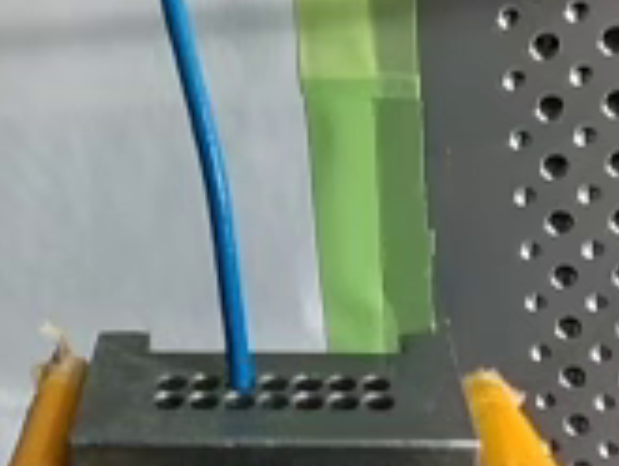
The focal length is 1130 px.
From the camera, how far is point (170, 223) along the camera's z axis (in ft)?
1.41

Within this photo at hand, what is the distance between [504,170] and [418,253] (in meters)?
0.04

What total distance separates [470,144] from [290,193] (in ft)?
0.22

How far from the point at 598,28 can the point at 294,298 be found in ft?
0.48

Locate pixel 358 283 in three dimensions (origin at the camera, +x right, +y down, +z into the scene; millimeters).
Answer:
(18, 18, 408)

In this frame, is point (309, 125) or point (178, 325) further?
point (178, 325)

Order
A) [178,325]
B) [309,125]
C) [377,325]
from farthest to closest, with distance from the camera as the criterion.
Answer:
[178,325] > [377,325] > [309,125]

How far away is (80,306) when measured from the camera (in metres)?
0.47

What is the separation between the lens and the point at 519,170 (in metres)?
0.37

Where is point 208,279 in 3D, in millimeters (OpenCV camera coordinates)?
(-39, 18, 434)

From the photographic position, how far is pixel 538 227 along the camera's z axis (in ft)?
1.24

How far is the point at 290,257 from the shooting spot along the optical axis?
413 mm

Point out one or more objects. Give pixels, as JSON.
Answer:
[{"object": "blue cable", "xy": [204, 133]}, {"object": "connector", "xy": [268, 452]}]

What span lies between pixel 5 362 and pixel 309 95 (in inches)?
8.34

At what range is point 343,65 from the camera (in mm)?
372

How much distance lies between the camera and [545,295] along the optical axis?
1.276ft

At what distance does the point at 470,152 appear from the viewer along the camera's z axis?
373mm

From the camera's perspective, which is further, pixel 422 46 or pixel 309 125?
pixel 309 125
